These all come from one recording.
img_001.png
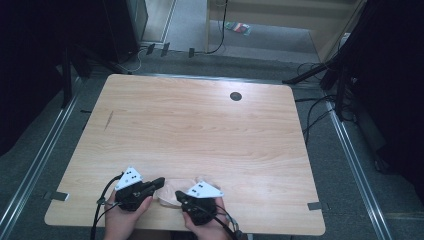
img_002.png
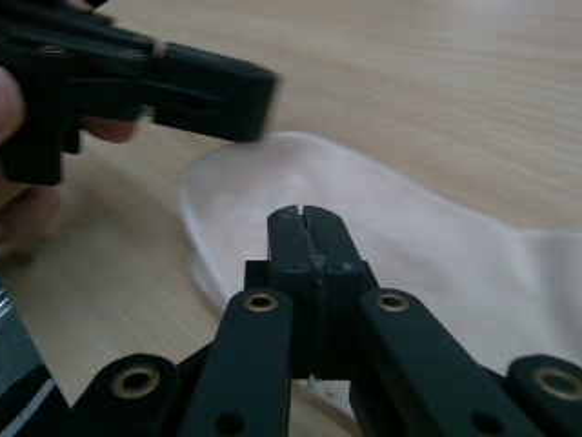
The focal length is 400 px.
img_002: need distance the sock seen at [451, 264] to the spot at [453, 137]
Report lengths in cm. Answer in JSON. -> {"result_cm": 6.5}
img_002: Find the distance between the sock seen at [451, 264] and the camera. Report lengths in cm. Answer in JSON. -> {"result_cm": 14.2}
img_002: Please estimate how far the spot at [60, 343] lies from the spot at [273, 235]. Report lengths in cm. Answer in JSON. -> {"result_cm": 12.3}
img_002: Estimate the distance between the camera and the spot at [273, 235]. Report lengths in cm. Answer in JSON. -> {"result_cm": 9.1}
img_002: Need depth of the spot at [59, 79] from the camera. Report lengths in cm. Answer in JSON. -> {"result_cm": 10.6}
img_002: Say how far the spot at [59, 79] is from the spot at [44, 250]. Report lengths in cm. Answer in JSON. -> {"result_cm": 11.8}
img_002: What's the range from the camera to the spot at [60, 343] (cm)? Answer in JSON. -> {"result_cm": 15.8}
